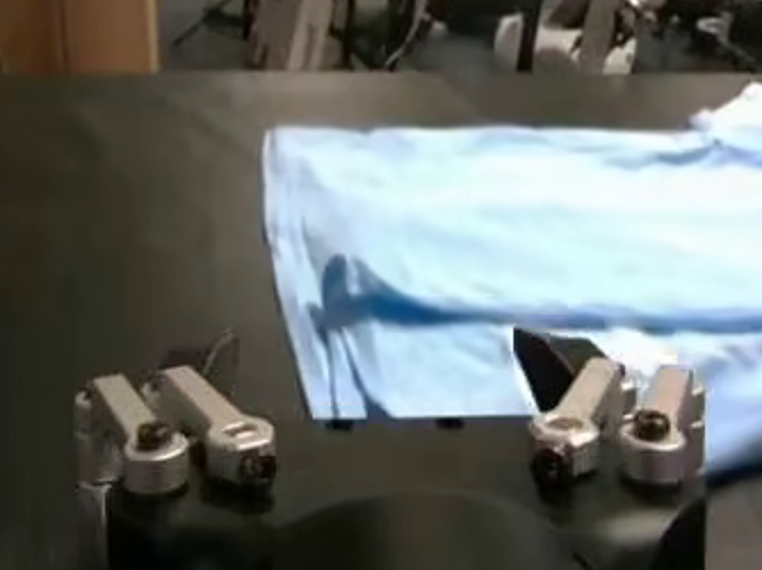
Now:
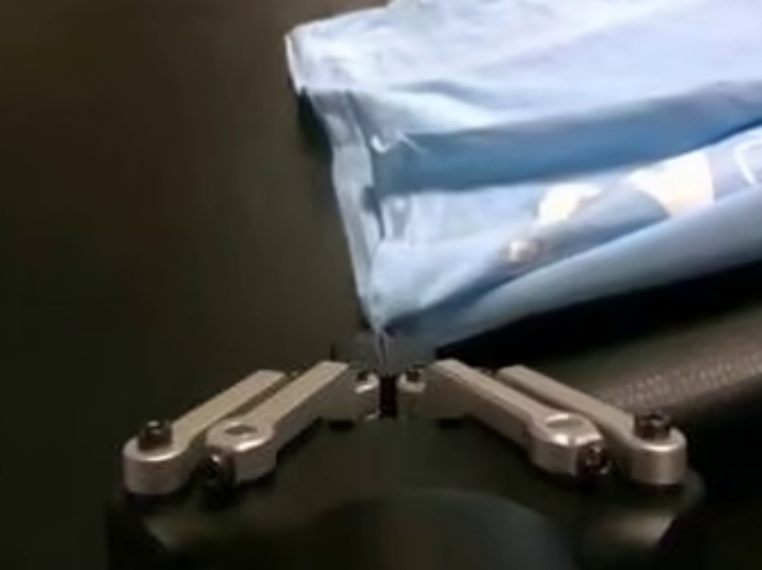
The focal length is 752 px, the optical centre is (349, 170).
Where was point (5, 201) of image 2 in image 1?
out of view
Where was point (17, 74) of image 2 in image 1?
out of view
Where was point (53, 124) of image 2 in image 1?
out of view
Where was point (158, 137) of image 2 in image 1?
out of view
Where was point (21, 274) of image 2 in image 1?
out of view
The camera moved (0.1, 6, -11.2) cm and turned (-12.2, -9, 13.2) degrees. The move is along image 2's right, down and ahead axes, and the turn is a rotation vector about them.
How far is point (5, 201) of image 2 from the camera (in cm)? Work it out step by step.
Match in image 1: out of view, so can't triangulate
Depth by eye ≈ 39.2 cm
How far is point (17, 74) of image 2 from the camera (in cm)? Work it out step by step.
Match in image 1: out of view, so can't triangulate
Depth by eye ≈ 50.9 cm
